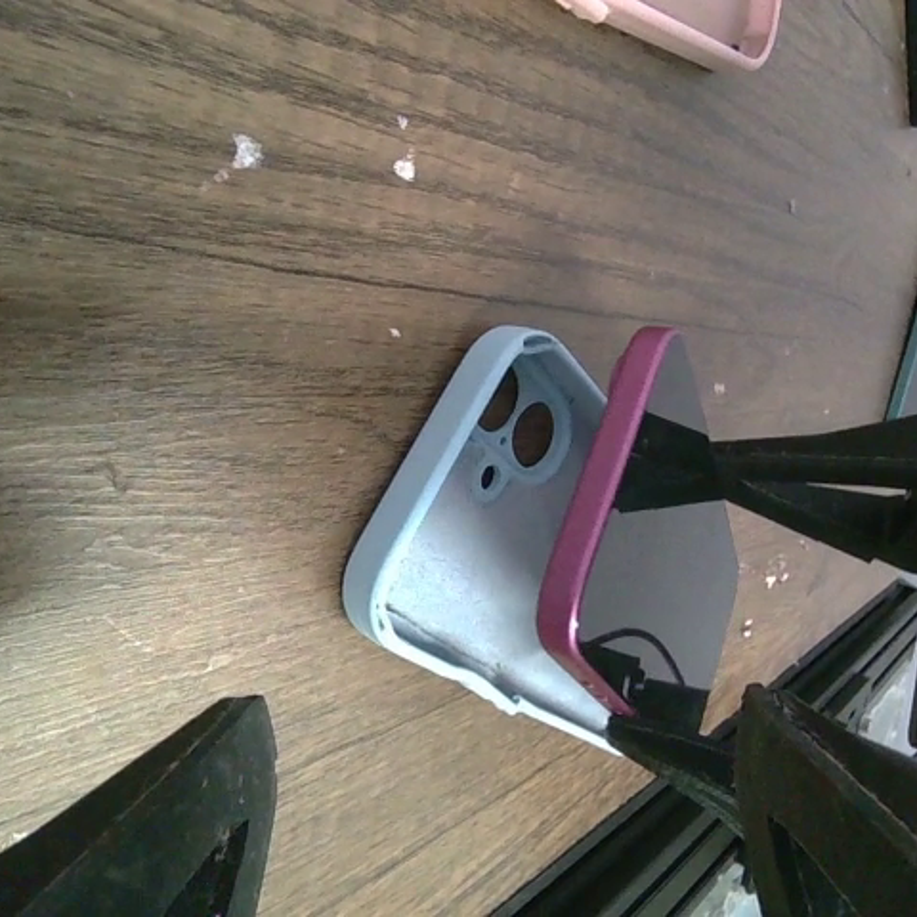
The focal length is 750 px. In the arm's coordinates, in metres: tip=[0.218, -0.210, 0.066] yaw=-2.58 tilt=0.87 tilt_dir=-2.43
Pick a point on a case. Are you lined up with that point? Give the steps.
Case: at (474, 545)
Where the gripper would land, going straight down: (246, 594)
Offset right in the picture ≈ 0.057 m
Offset up in the picture ≈ -0.010 m (measured parallel to the ground, though from here the point appears above the landing spot)
Picture right, in the arm's axes = (cos(yaw), sin(yaw)) = (cos(-2.58), sin(-2.58)) = (-0.846, -0.533)
Picture up, in the arm's axes = (-sin(yaw), cos(yaw)) = (0.533, -0.846)
Move = offset right · picture right + offset up · picture up = 0.057 · (-0.846, -0.533) + (-0.010) · (0.533, -0.846) = (-0.054, -0.022) m
New position = tip + move = (0.218, -0.210) + (-0.054, -0.022) = (0.164, -0.232) m
Distance to move = √((-0.054)² + (-0.022)²) = 0.058 m
Lined up (within 0.02 m)? 0.058 ≥ 0.02, so no
